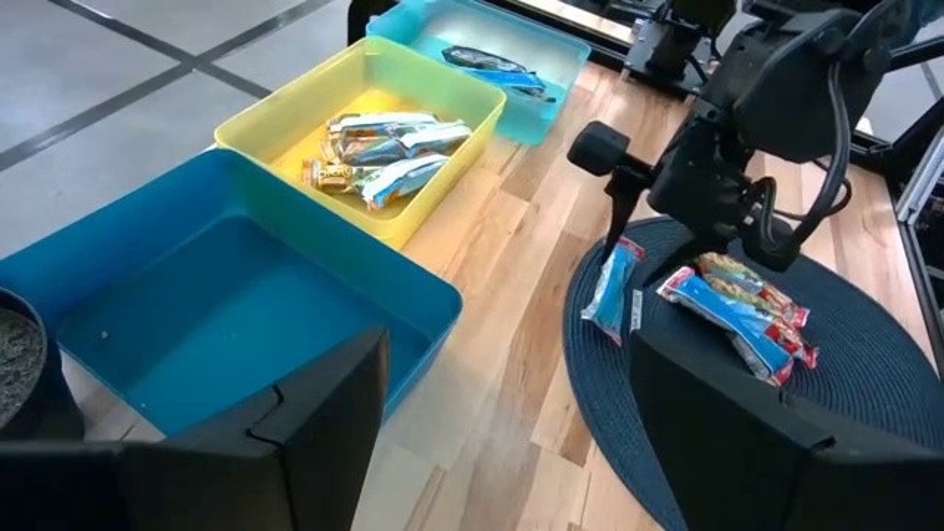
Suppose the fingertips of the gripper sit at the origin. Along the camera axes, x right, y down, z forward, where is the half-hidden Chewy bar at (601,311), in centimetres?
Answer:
(10.2, 1.9, 31.5)
